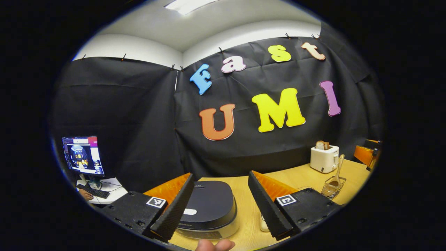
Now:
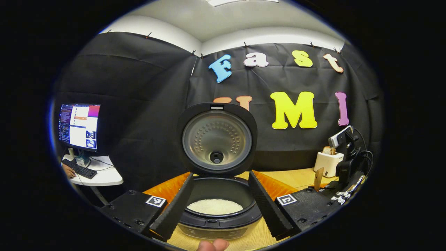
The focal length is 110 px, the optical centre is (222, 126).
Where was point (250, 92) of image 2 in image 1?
[232, 99]
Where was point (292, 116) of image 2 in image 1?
[278, 117]
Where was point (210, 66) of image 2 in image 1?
[191, 78]
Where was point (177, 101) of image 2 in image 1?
[166, 119]
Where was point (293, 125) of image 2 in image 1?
[280, 125]
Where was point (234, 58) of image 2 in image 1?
[212, 66]
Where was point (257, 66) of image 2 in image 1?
[235, 71]
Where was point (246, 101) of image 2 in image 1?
[229, 109]
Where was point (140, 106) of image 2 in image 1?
[132, 130]
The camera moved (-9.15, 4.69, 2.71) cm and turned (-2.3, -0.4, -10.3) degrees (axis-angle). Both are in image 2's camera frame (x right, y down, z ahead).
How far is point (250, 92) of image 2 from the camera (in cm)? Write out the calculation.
In image 1: (232, 99)
Lens distortion: too large to triangulate
Depth ≈ 79.9 cm
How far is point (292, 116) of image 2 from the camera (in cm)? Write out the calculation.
In image 1: (278, 117)
Lens distortion: too large to triangulate
Depth ≈ 63.5 cm
